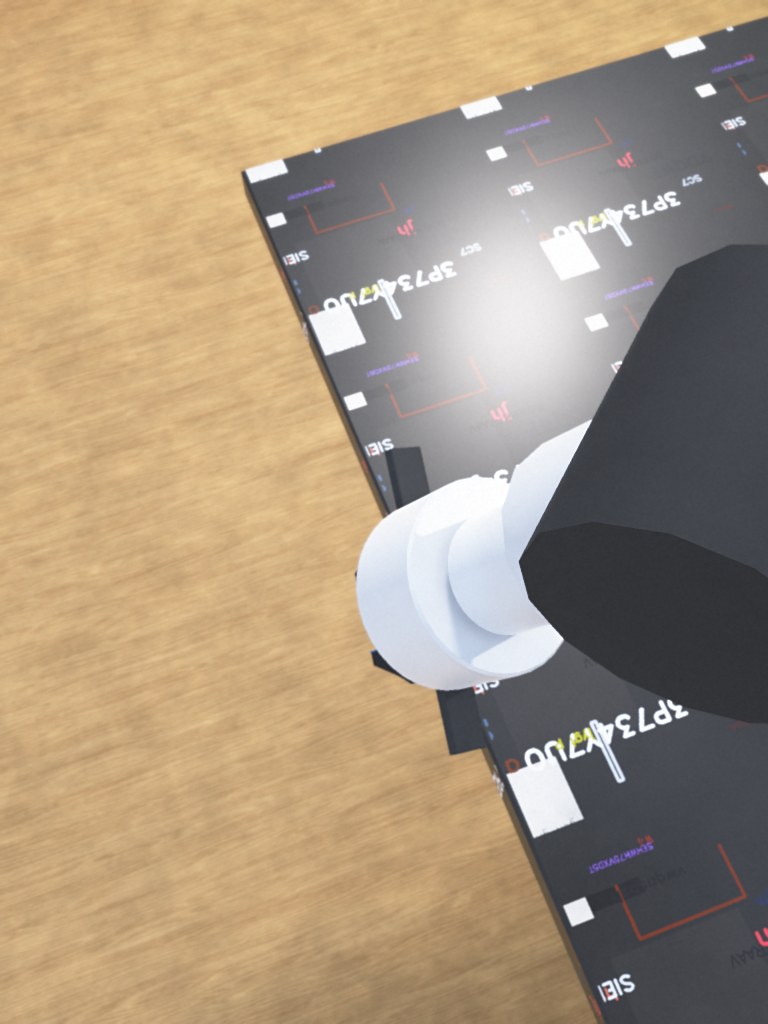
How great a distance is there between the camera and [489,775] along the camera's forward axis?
1.441 meters

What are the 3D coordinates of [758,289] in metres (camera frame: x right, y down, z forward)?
(0.104, -0.062, 0.330)

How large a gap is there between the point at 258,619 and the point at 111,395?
0.439 meters

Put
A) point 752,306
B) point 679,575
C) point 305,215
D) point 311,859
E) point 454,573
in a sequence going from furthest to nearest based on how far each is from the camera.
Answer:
point 311,859
point 305,215
point 454,573
point 752,306
point 679,575

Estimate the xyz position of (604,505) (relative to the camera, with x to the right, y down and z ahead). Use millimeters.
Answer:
(57, -2, 305)

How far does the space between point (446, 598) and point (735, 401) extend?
0.527 feet

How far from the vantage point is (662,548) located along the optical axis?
29.7cm

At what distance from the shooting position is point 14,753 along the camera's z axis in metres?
1.484

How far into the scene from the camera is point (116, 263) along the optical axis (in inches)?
74.22

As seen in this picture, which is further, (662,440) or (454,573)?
(454,573)

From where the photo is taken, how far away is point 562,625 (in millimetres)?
361

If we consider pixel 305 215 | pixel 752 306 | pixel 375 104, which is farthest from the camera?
pixel 375 104

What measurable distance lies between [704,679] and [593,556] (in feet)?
0.192

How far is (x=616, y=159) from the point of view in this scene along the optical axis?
86.8cm

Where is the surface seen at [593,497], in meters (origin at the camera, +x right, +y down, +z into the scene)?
(0.055, -0.004, 0.311)

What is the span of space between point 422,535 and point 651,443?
14.5 cm

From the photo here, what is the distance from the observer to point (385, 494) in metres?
0.734

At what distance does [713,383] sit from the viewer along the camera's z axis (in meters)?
0.315

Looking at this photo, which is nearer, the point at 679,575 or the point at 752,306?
the point at 679,575

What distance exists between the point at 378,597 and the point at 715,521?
0.186 metres

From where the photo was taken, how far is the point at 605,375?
30.36 inches
